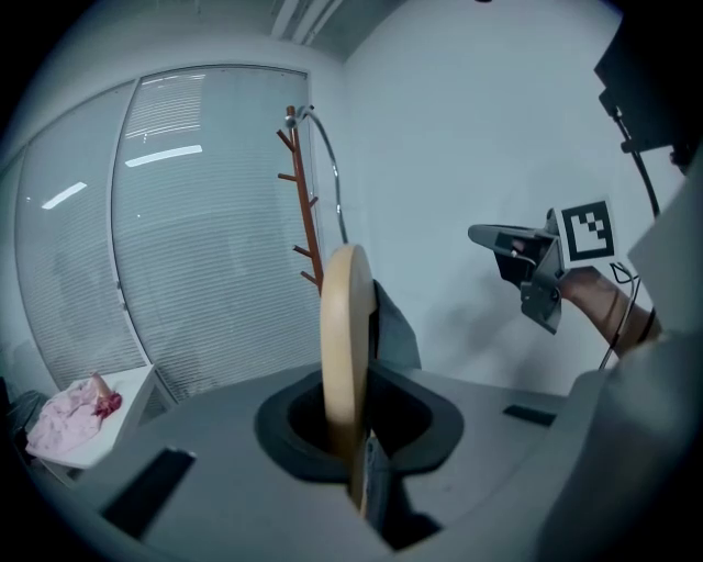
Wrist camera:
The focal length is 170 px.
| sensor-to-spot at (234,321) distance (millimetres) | 558 |
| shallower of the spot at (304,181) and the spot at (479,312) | spot at (304,181) |
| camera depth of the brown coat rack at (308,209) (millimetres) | 468 |
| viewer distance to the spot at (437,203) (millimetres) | 573 |
